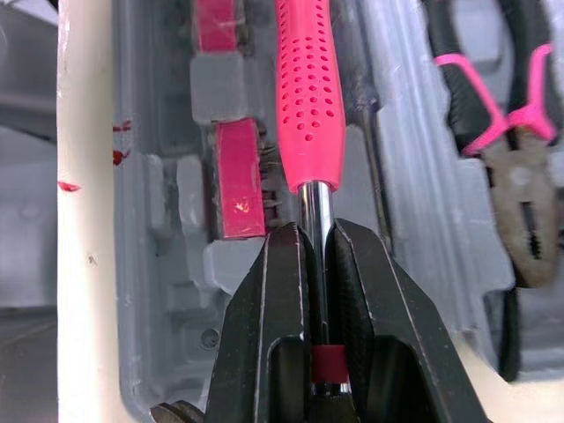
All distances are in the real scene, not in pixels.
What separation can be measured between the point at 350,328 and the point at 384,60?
0.117m

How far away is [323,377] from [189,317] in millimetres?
81

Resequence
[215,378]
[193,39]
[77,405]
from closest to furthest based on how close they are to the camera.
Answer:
[215,378] → [77,405] → [193,39]

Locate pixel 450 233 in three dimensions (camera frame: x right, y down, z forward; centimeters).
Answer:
(6.3, 0.8, 13.0)

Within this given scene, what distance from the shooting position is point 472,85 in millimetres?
139

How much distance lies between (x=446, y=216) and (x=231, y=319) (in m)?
0.101

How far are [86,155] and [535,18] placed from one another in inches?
7.68

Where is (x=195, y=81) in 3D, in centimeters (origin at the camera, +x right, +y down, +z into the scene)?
(-3.5, -5.2, 13.9)

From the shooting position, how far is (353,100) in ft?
0.471

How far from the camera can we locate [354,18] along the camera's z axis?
0.148m

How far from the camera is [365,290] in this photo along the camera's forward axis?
0.204ft

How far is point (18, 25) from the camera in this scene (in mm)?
264

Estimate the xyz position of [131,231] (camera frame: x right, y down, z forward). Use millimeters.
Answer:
(-57, 8, 130)

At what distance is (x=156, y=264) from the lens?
13.4cm

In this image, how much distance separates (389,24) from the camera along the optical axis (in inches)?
5.66

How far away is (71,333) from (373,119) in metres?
0.141

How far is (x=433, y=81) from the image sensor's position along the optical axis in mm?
140

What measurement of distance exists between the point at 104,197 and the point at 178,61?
66 millimetres

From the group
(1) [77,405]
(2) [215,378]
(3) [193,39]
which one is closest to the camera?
(2) [215,378]

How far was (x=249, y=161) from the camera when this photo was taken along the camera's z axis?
135 mm

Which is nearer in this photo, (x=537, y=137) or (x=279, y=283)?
(x=279, y=283)

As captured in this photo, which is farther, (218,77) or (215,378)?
(218,77)

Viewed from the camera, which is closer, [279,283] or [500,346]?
[279,283]
